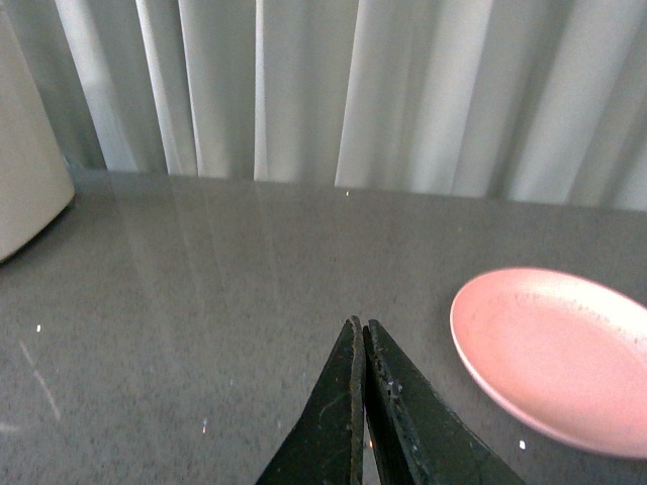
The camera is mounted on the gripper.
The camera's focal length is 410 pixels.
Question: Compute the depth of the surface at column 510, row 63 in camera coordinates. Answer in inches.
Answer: Estimated at 22.6 inches.

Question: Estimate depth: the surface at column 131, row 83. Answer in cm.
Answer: That's 69.5 centimetres.

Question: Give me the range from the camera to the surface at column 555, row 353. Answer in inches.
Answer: Around 15.8 inches.

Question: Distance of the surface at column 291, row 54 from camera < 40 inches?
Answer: yes

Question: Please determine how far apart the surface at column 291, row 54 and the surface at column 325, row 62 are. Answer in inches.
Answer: 2.2 inches or so.

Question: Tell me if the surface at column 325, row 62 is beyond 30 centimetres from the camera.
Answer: yes

